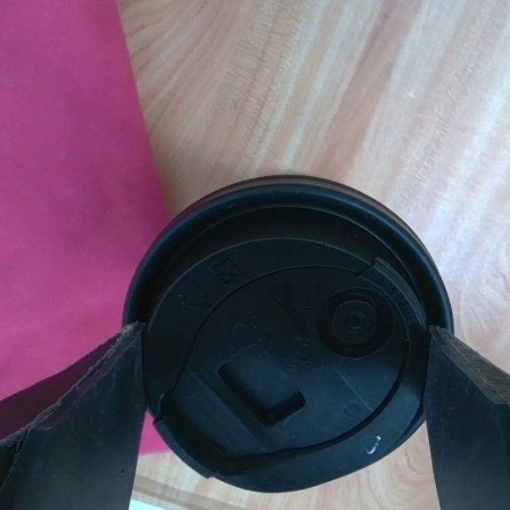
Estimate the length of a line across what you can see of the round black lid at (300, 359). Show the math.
Actual span ≈ 8.0 cm
Opposite edges: (238, 183), (341, 475)
Span in pixels = √((341 − 238)² + (475 − 183)²) = 310 px
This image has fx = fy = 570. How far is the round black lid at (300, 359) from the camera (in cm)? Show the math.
Distance = focal length × actual span ÷ span in pixels = 570 × 8.0 ÷ 310 = 14.7 cm
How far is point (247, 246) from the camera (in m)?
0.129
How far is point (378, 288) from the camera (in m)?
0.133
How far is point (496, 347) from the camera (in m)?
0.259
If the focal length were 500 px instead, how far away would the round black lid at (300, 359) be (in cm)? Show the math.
Distance = focal length × actual span ÷ span in pixels = 500 × 8.0 ÷ 310 = 12.9 cm
